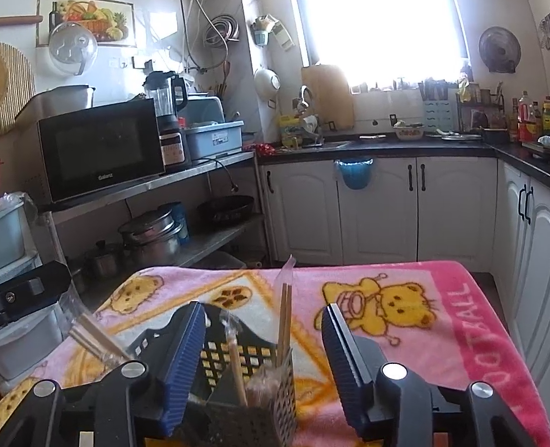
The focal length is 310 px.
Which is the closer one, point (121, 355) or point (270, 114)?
point (121, 355)

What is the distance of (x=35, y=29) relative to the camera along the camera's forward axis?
809 millimetres

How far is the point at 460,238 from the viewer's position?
1.326 meters

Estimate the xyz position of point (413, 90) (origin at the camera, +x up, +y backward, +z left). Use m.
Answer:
(0.837, -1.682, -0.873)

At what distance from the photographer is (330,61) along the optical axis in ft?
6.388

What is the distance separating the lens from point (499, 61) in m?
1.304

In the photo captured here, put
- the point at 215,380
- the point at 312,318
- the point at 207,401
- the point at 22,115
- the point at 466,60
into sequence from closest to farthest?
the point at 207,401, the point at 215,380, the point at 312,318, the point at 22,115, the point at 466,60

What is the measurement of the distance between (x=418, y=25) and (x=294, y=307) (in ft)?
6.656

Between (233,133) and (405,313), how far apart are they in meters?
1.334

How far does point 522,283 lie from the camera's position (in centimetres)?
81.0

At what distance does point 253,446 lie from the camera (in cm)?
24.2

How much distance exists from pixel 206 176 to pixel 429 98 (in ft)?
4.841

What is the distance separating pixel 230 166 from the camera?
174.7cm

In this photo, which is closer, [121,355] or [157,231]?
[121,355]

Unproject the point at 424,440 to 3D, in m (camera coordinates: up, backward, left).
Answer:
(-0.047, -0.050, -0.034)

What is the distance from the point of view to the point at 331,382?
0.357 m

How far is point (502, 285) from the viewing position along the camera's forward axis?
1.072 meters

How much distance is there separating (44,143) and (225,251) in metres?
1.086

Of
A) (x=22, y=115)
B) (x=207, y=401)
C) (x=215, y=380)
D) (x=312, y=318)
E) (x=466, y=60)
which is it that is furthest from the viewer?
(x=466, y=60)

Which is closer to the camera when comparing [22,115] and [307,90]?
[22,115]

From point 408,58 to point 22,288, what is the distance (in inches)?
86.08

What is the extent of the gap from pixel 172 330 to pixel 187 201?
169.1 cm

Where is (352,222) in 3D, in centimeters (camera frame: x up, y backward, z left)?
(0.7, -157.0, -40.0)
